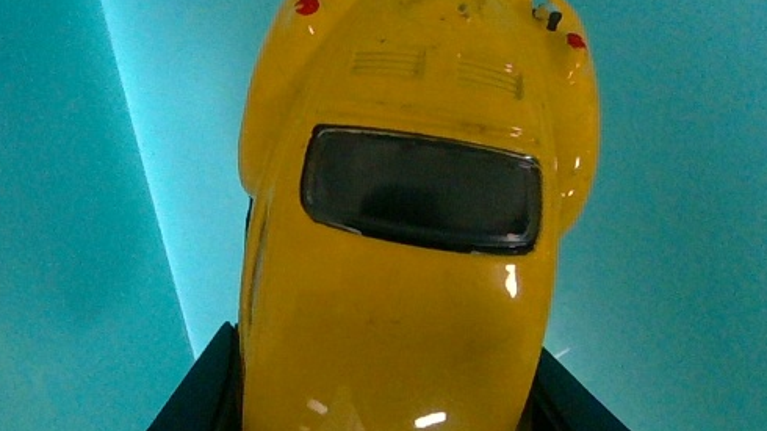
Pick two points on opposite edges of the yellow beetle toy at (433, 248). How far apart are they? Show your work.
Real size ≈ 3.6 cm
Endpoints: (246, 248), (555, 249)
Apparent size = √((555 − 246)² + (249 − 248)²) = 309 px
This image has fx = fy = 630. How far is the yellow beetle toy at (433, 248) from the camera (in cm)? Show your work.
Distance from the camera = focal length × real size ÷ apparent size = 630 × 3.6 ÷ 309 = 7.3 cm
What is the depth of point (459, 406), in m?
0.073
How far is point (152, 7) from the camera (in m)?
0.215
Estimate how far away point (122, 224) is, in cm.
21.0
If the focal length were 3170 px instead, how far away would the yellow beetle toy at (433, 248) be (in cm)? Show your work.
Distance from the camera = focal length × real size ÷ apparent size = 3170 × 3.6 ÷ 309 = 36.9 cm
